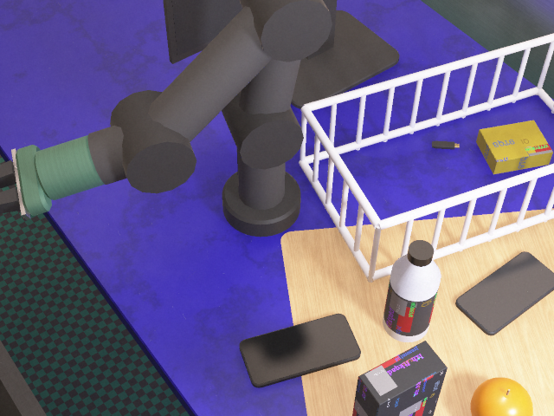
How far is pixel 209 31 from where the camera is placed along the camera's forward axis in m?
1.293

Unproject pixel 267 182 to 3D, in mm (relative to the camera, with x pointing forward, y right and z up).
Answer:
(1212, -12, 34)

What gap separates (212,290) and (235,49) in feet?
1.132

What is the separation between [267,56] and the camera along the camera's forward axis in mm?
1038

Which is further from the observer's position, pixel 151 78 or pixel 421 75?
pixel 151 78

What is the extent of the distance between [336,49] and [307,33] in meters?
0.504

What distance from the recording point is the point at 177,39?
1.263 metres

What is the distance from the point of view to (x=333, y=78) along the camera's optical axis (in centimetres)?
146.8

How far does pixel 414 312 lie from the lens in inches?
43.41

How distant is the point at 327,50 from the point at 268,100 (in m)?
0.445

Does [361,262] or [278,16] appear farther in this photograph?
[361,262]

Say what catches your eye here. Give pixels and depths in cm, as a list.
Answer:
- phone [299,350]: 113.7 cm
- plug [444,145]: 137.7 cm

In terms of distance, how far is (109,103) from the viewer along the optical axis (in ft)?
4.725

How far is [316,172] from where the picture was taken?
1299 millimetres

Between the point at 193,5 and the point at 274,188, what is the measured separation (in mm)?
277

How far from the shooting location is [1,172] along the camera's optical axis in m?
1.095

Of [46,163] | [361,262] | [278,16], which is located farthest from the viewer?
[361,262]

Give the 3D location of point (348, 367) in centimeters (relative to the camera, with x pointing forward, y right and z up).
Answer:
(113.2, 9.0, -20.0)
